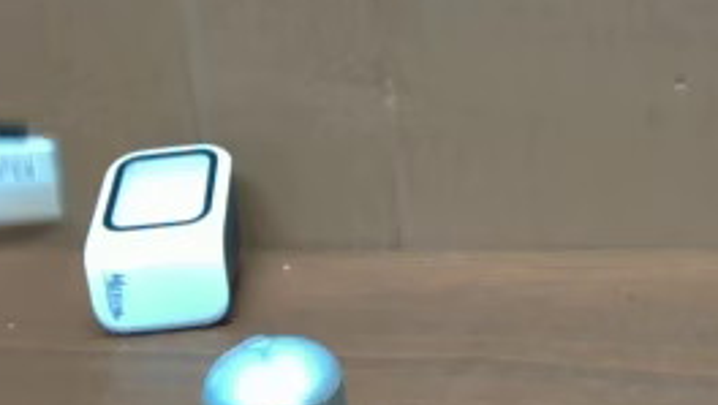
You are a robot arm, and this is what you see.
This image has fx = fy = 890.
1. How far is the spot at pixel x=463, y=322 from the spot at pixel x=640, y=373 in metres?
0.116
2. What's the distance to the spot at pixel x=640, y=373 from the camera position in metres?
0.462
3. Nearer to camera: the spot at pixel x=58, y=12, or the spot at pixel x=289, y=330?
spot at pixel x=289, y=330
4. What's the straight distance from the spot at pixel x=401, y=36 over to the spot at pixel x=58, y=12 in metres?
0.262
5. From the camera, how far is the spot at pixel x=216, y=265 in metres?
0.557
